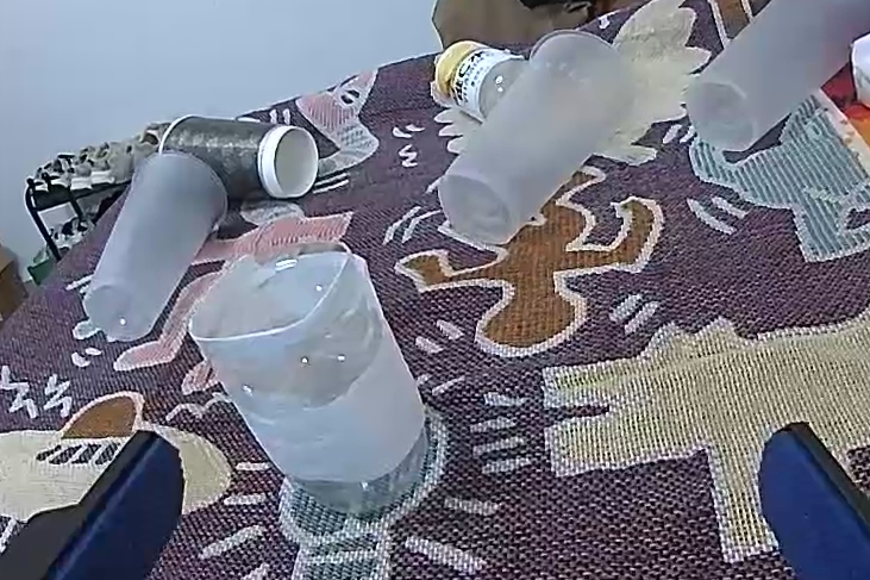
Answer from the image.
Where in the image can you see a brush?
brush not visible
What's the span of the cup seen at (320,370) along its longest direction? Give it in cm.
10.4
